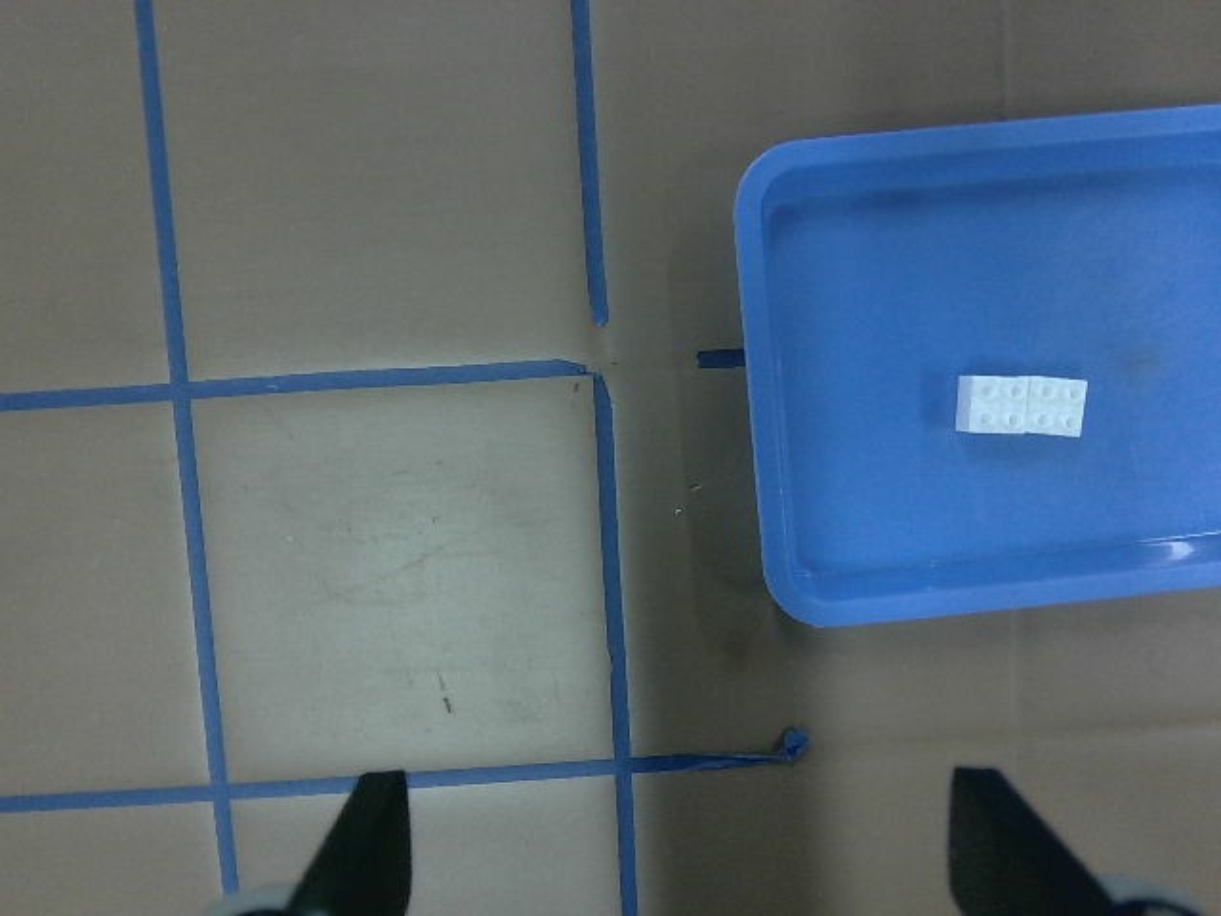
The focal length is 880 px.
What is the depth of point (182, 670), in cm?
52.0
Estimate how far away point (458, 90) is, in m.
0.495
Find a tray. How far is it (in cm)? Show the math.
Position in the image: (912, 258)
Opposite edges: (973, 127), (1014, 606)
Size in pixels = √((1014 - 973)² + (606 - 127)²) = 481 px
True size ≈ 26.5 cm
Distance from the camera = focal length × true size / size in pixels = 880 × 26.5 / 481 = 48.5 cm
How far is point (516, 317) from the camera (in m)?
0.506
